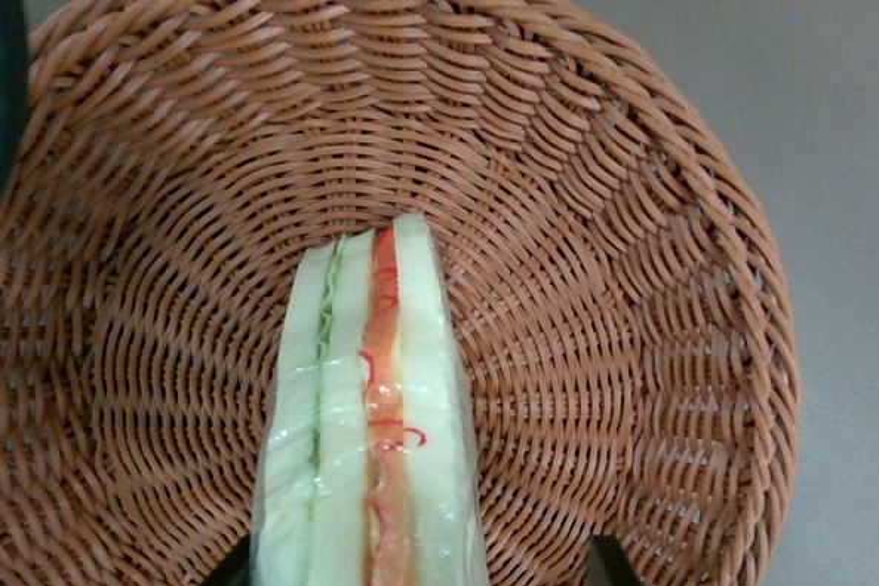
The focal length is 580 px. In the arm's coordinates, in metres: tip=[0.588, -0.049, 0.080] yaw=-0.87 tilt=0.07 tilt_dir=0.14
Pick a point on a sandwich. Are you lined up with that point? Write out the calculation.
Sandwich: at (372, 490)
Going straight down, the gripper lands at: (435, 548)
Offset right in the image ≈ -0.014 m
Offset up in the image ≈ 0.026 m
Image right, in the arm's axes = (cos(yaw), sin(yaw)) = (cos(-0.87), sin(-0.87)) = (0.645, -0.764)
Image up, in the arm's axes = (-sin(yaw), cos(yaw)) = (0.764, 0.645)
Move = offset right × image right + offset up × image up = -0.014 × (0.645, -0.764) + 0.026 × (0.764, 0.645) = (0.011, 0.027) m
Goal = tip + move = (0.588, -0.049) + (0.011, 0.027) = (0.599, -0.022) m
Length of the move = √(0.011² + 0.027²) = 0.029 m
Lined up (within 0.02 m)? 0.029 ≥ 0.02, so no
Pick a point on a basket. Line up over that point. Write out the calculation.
Basket: at (667, 297)
Going straight down, the gripper lands at: (435, 548)
Offset right in the image ≈ 0.083 m
Offset up in the image ≈ 0.070 m
Image right, in the arm's axes = (cos(yaw), sin(yaw)) = (cos(-0.87), sin(-0.87)) = (0.645, -0.764)
Image up, in the arm's axes = (-sin(yaw), cos(yaw)) = (0.764, 0.645)
Move = offset right × image right + offset up × image up = 0.083 × (0.645, -0.764) + 0.070 × (0.764, 0.645) = (0.107, -0.018) m
Goal = tip + move = (0.588, -0.049) + (0.107, -0.018) = (0.695, -0.067) m
Length of the move = √(0.107² + (-0.018)²) = 0.109 m
Lined up already (within 0.02 m)? 0.109 ≥ 0.02, so no
